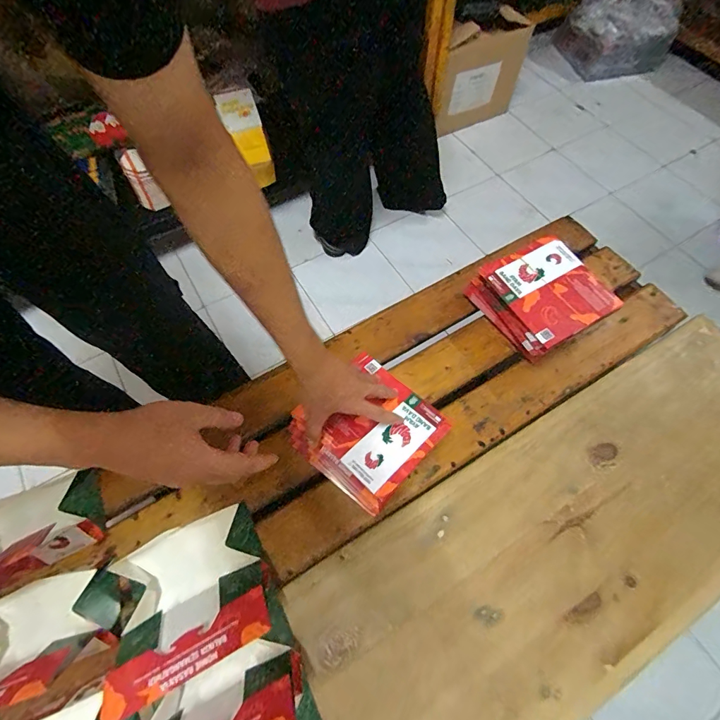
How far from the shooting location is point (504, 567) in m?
0.555

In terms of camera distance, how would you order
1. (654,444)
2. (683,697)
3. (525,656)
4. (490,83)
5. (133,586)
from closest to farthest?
(525,656) < (133,586) < (654,444) < (683,697) < (490,83)

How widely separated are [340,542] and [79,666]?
1.155 ft

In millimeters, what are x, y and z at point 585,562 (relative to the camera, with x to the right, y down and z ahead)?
(308, 277, 561)

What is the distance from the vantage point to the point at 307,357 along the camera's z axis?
1.560 ft

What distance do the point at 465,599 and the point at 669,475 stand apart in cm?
36.5

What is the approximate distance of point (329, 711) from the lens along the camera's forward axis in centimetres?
48.4

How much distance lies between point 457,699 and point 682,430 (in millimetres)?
523

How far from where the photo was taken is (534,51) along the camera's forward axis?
81.11 inches

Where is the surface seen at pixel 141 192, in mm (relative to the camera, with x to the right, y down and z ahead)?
(-663, -509, 1247)

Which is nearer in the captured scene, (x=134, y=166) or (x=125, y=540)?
(x=125, y=540)

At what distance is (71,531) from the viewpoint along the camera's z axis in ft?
1.829

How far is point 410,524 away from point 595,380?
0.400m

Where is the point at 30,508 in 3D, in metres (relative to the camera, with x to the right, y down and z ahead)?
(-0.501, 0.226, 0.625)

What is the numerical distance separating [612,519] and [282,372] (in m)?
0.546

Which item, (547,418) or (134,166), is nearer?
(547,418)

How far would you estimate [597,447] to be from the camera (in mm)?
641

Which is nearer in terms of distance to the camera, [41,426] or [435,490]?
[41,426]

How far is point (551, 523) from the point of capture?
58.8cm

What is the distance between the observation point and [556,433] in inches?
25.57

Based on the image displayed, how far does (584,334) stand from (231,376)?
0.688 m

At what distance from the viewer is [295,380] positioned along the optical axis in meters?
0.700

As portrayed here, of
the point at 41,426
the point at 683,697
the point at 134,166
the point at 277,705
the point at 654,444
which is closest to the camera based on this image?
the point at 41,426
